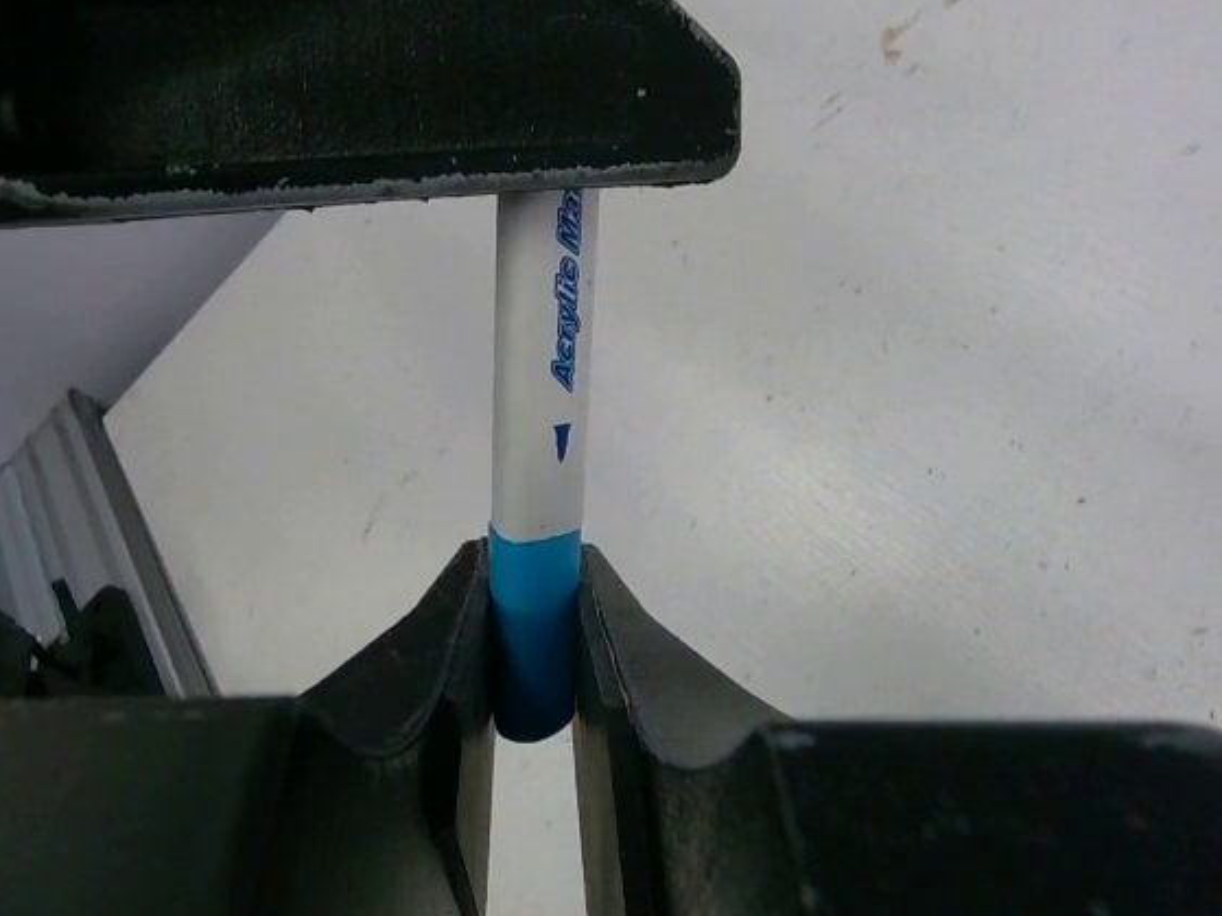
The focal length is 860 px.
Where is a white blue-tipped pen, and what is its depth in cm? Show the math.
Pixel: (545, 228)
Endpoints: (492, 464), (581, 466)
Span in the image = sqrt((581 - 492)**2 + (466 - 464)**2) = 89 px
Actual span ~ 1.1 cm
Depth = focal length * actual span / span in the image = 860 * 1.1 / 89 = 10.6 cm
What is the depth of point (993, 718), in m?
0.272
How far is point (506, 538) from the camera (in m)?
0.112
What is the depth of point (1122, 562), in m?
0.273
